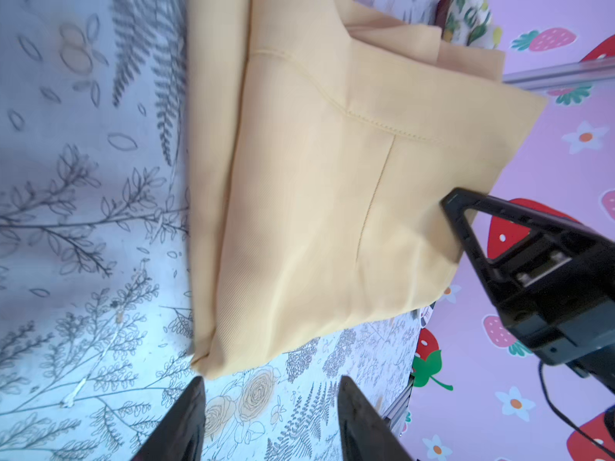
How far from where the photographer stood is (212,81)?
11.3 centimetres

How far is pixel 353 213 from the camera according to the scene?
19.0cm

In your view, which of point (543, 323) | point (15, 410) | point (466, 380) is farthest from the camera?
point (466, 380)

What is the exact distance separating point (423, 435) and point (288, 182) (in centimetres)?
84.6

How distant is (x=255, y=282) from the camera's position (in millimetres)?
130

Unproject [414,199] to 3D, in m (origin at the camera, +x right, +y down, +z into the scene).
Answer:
(0.076, -0.021, 0.202)

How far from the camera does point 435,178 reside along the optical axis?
0.647ft

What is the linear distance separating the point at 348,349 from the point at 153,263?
0.897 ft

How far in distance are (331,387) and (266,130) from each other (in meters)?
0.290

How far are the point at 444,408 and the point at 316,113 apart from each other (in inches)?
31.96

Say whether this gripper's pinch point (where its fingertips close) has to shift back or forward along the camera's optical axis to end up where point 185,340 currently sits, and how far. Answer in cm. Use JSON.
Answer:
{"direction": "forward", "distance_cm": 4.1}

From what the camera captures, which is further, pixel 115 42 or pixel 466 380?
pixel 466 380

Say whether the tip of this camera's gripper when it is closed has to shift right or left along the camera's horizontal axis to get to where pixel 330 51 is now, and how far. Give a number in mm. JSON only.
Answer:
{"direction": "right", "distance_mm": 24}

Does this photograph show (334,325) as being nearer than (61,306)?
No

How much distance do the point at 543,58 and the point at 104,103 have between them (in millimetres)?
838

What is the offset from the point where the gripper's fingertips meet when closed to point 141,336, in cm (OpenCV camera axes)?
(-6.6, -0.7, 2.1)

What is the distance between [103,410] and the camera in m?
0.103

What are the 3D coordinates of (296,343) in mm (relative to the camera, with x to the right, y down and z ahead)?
(-8, 73, 175)

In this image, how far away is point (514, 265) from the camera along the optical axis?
0.648ft

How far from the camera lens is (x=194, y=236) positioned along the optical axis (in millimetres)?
124

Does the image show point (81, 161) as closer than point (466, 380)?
Yes

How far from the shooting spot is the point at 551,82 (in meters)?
0.665

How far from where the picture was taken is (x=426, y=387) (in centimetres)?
72.2

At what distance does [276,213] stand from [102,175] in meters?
0.076

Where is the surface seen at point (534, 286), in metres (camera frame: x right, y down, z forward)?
(0.144, 0.034, 0.186)

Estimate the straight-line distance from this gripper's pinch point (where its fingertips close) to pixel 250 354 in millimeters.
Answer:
52

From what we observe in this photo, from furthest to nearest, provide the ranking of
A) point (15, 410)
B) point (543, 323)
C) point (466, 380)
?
point (466, 380), point (543, 323), point (15, 410)
